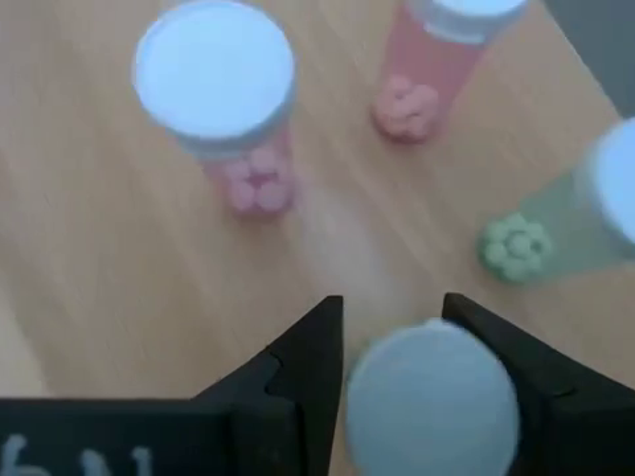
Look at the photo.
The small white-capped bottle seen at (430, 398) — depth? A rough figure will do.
0.08 metres.

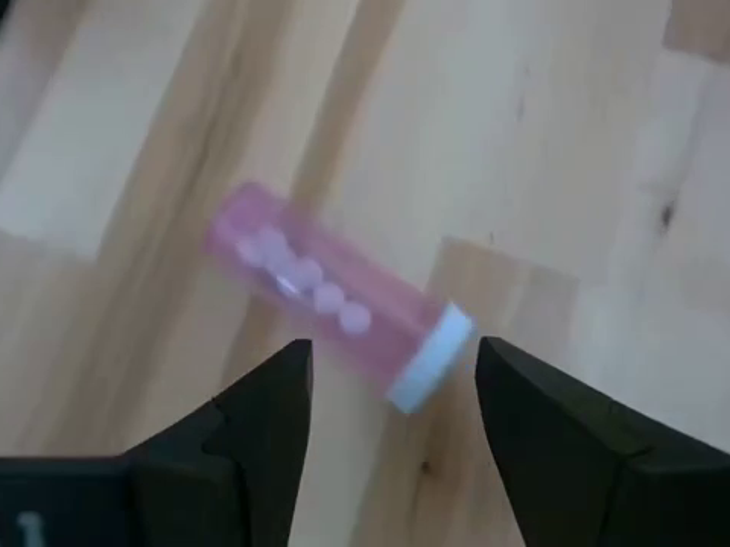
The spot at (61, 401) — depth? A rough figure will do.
0.12 metres.

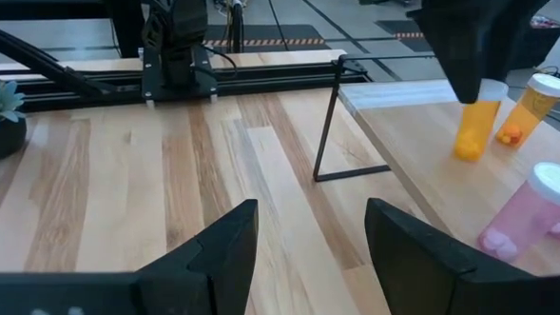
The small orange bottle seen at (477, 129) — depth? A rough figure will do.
0.24 metres.

